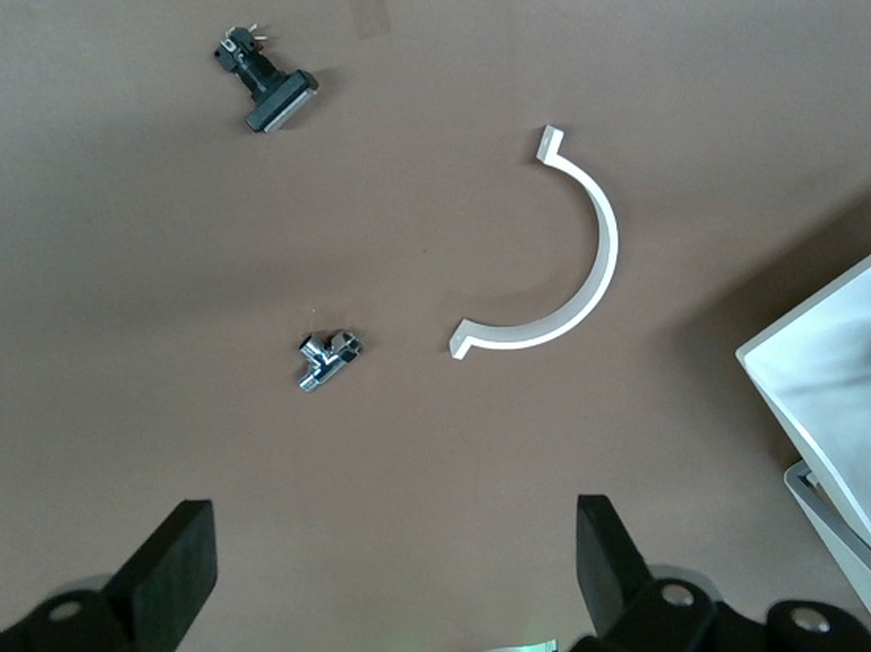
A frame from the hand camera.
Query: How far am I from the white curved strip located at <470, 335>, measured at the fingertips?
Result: 0.332 m.
